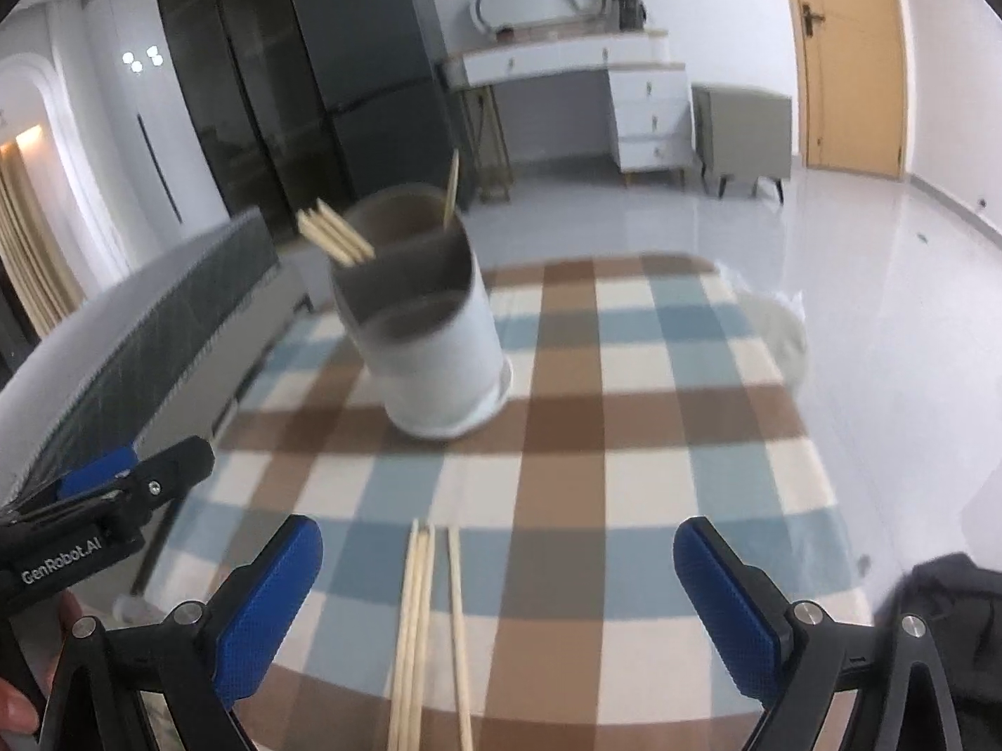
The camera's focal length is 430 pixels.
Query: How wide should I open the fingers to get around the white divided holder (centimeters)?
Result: 10.3 cm
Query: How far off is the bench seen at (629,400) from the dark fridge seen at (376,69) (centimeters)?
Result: 174.9 cm
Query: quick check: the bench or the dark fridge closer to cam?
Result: the bench
